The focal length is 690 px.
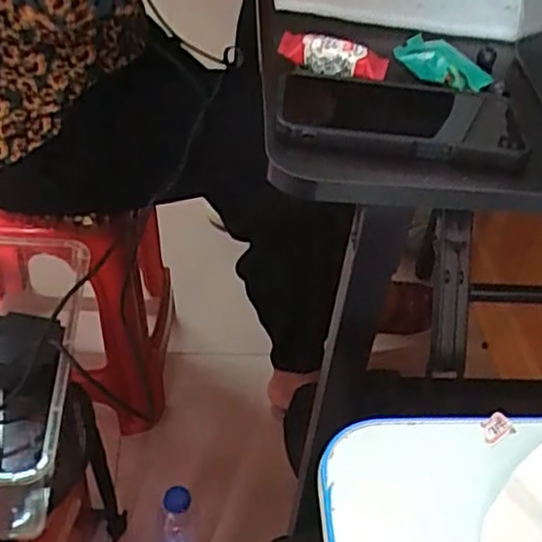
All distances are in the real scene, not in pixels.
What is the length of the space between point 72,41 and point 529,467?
2.037 feet

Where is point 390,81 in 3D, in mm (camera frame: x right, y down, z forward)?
(86, -136, 503)

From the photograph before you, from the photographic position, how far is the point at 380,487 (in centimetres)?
37.8

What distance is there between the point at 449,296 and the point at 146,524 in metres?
0.681

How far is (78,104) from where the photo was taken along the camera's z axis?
0.761m

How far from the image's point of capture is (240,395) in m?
1.235

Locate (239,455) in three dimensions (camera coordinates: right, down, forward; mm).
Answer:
(-53, 313, 1168)

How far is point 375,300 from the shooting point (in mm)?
1254

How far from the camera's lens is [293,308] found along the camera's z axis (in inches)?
41.36

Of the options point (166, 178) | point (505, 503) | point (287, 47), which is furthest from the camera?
point (166, 178)

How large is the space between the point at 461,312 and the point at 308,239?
0.393 m

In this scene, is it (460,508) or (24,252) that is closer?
(460,508)

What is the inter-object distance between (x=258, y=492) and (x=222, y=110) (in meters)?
0.650

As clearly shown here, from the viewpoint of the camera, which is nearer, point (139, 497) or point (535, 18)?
point (535, 18)

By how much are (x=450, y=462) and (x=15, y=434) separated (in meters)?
0.516

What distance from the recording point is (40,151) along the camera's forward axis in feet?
2.535

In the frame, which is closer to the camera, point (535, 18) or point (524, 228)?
point (535, 18)

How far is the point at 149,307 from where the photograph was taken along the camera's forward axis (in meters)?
1.393

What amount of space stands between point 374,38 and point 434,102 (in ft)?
0.257

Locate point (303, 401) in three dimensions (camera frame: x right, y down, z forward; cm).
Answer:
(3.3, 13.4, 70.3)

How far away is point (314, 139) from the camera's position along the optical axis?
0.440 metres

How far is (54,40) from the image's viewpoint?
0.731 meters

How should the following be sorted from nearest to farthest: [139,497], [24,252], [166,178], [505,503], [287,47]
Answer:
[505,503]
[287,47]
[166,178]
[139,497]
[24,252]
